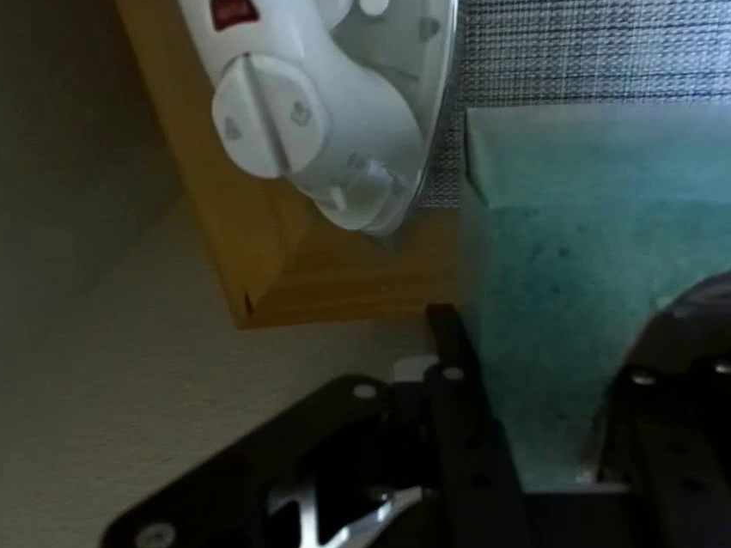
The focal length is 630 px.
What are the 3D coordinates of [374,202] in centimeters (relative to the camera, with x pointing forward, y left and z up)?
(22.6, -0.3, 2.6)

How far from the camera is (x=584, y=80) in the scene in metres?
0.267

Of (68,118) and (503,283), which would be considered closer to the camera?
(503,283)

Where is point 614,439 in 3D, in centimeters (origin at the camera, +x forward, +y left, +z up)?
(9.9, -3.9, -2.6)

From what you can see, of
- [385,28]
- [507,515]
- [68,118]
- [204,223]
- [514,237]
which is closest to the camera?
[507,515]

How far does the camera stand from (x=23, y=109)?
51.4 centimetres

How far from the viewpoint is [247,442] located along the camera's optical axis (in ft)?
0.344

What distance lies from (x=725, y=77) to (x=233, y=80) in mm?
213

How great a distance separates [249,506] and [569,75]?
0.771 feet

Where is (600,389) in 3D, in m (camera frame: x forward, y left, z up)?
(0.123, -0.045, -0.022)

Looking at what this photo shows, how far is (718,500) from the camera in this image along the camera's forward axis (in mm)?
82

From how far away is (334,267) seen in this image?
329mm

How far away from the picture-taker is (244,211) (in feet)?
1.034

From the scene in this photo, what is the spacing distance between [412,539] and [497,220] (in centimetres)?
5.3

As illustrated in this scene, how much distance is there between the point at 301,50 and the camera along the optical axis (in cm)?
15.1

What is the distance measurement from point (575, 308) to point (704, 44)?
0.643 feet

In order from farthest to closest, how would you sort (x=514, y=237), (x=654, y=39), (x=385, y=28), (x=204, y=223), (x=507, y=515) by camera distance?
(x=204, y=223) > (x=654, y=39) > (x=385, y=28) > (x=514, y=237) > (x=507, y=515)

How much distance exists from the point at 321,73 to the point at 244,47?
0.021 metres

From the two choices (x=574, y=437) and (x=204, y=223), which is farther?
(x=204, y=223)

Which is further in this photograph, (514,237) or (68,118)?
(68,118)

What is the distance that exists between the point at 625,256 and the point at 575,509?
0.045 meters

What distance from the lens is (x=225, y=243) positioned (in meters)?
0.326

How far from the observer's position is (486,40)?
26.3cm
